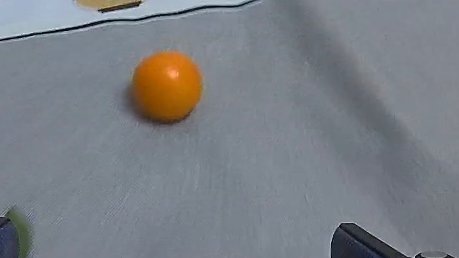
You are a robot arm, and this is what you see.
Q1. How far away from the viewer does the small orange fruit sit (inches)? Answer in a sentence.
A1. The image puts the small orange fruit at a depth of 10.2 inches.

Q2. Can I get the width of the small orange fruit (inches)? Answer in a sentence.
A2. To fit around the small orange fruit, the fingers should spread 1.5 inches.

